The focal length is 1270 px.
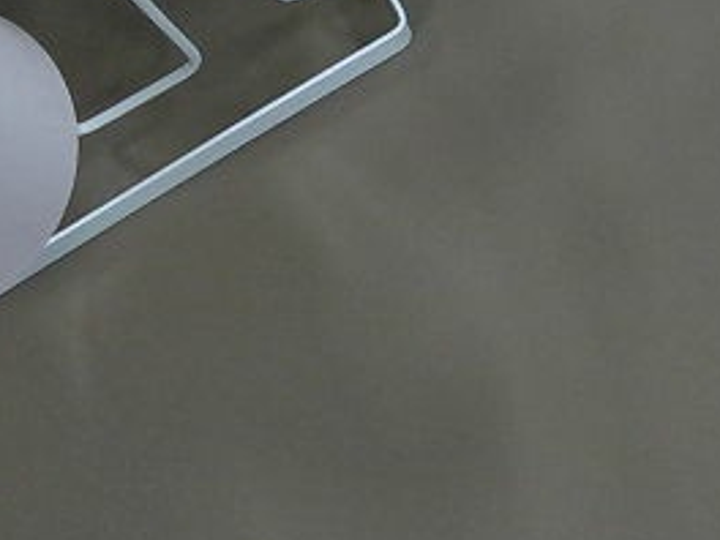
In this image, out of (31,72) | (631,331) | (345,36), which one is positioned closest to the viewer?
(31,72)

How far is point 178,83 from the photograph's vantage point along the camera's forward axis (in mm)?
377

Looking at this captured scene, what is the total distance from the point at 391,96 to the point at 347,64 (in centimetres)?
1.7

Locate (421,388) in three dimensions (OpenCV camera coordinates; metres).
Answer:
(0.017, 0.033, 0.354)

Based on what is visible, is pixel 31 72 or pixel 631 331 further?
pixel 631 331

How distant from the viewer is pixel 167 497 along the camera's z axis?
36.1cm

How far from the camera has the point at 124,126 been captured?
1.239ft

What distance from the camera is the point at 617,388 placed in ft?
1.134

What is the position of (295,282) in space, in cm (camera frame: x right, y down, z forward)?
(-1.8, 0.3, 36.4)

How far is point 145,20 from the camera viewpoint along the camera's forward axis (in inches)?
14.99

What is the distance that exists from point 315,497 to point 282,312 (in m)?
0.052

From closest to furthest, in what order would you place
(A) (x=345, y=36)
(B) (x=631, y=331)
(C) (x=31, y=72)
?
1. (C) (x=31, y=72)
2. (B) (x=631, y=331)
3. (A) (x=345, y=36)

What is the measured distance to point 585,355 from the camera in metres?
0.348

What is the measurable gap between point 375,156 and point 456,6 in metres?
0.051

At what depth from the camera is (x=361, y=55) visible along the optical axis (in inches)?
14.17

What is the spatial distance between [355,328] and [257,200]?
0.047 m

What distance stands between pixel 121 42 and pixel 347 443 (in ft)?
0.448

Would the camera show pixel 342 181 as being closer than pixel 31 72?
No

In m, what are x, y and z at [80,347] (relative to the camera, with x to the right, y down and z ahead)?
(-0.079, 0.022, 0.371)

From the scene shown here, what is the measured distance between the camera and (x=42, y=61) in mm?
289

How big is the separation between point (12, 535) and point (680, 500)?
0.184 meters

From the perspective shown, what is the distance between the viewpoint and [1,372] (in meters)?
0.373
